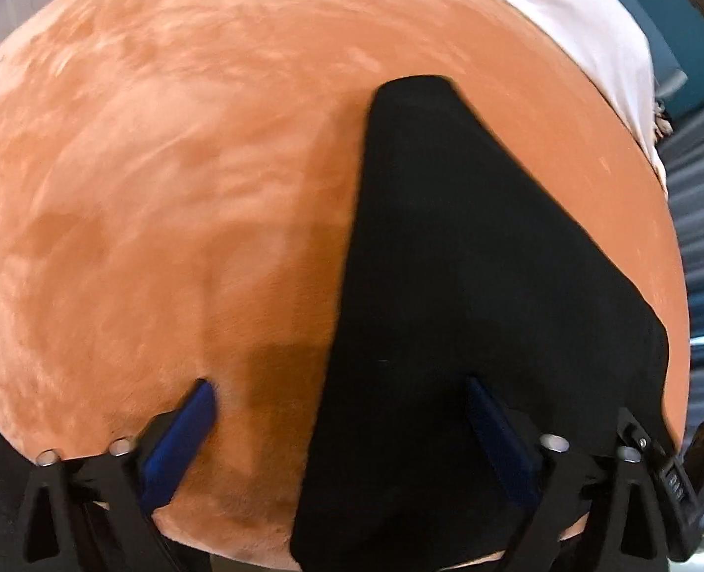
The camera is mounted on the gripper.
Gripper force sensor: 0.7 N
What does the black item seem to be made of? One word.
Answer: Fabric
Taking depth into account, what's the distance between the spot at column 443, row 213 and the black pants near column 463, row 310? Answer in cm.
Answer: 4.9 cm
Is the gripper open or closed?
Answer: It's open.
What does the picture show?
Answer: A gripper is above a soft-looking orange surface with a piece of black cloth lying on it and some white cloth near the edge.
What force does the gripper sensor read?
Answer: 0.7 N
